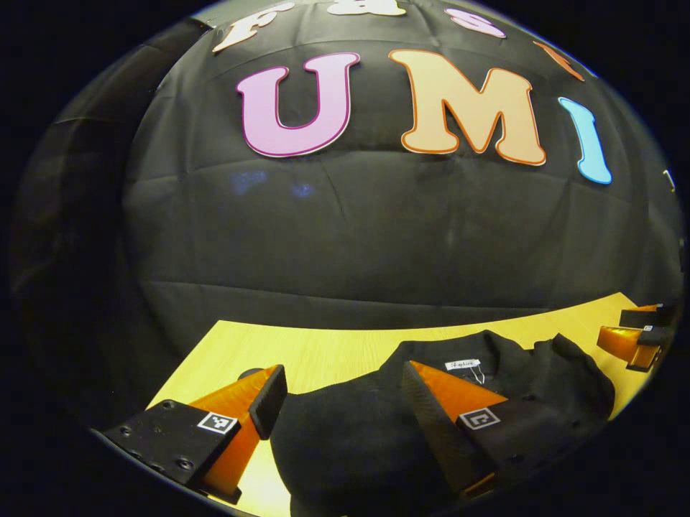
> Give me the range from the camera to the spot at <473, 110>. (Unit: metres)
approximately 0.280 metres
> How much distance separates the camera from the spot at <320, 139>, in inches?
approximately 14.6 inches
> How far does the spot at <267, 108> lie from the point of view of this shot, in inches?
approximately 14.3 inches
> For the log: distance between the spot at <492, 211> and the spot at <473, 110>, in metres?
approximately 0.222 metres
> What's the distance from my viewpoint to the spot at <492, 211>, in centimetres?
approximately 34.5 centimetres
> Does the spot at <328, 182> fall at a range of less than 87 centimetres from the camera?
yes
